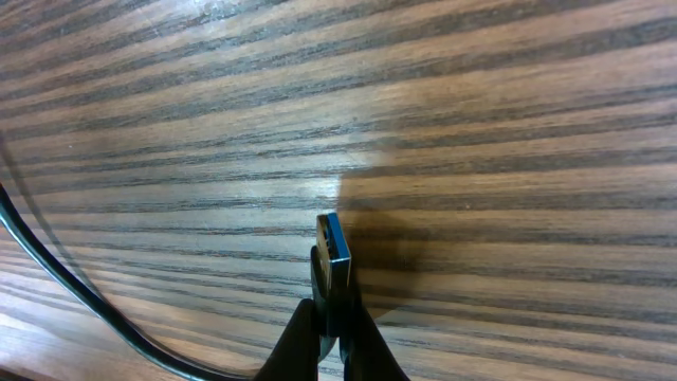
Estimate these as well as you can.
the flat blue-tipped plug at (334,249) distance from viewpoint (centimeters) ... 7.0
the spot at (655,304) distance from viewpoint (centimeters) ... 6.3
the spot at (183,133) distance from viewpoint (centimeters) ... 8.3
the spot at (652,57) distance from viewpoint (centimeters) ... 4.6
